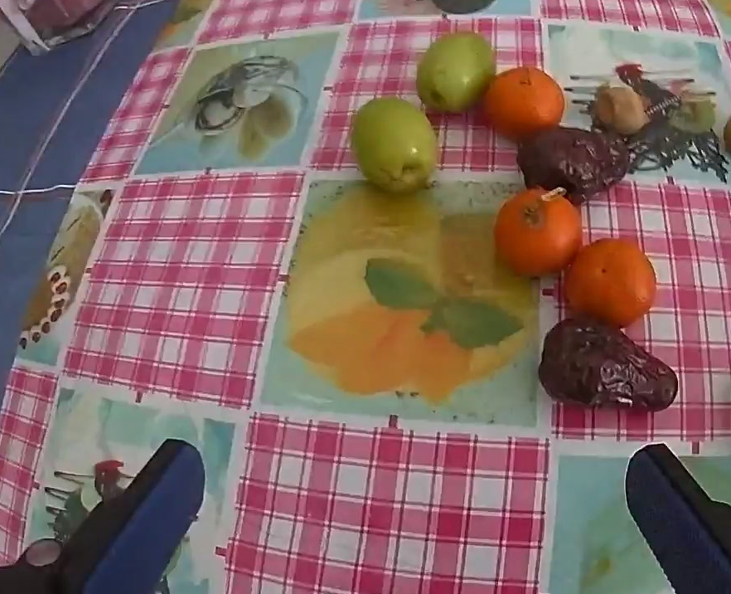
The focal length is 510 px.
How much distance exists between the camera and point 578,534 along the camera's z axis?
15.9 cm

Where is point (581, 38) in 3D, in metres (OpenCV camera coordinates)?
(0.126, -0.155, 0.255)

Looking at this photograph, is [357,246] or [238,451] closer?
[238,451]

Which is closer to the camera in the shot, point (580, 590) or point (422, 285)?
point (580, 590)

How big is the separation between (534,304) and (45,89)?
44.8 centimetres

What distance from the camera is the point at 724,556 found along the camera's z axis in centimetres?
5.6

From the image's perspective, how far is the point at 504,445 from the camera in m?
0.179

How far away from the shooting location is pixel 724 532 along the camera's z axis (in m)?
0.060

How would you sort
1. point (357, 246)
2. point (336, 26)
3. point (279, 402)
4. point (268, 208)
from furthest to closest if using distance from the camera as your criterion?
point (336, 26)
point (268, 208)
point (357, 246)
point (279, 402)

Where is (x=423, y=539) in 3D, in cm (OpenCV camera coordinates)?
(2.0, 8.9, 17.1)

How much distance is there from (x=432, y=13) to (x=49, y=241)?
0.932 ft

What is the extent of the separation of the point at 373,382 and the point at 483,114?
14.9 cm

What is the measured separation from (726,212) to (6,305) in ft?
1.357

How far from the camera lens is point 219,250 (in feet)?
0.806

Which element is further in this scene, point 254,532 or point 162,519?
point 254,532

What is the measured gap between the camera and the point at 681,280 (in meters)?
0.190

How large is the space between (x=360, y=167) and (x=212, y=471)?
0.147 metres

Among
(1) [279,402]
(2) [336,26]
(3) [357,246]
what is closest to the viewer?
(1) [279,402]

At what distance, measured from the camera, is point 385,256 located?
0.224 meters

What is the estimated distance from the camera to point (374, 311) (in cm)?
21.4

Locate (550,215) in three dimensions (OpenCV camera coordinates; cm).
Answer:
(7.0, -3.1, 18.2)

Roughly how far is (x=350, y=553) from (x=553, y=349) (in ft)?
0.347

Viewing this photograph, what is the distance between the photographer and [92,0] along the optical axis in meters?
0.388
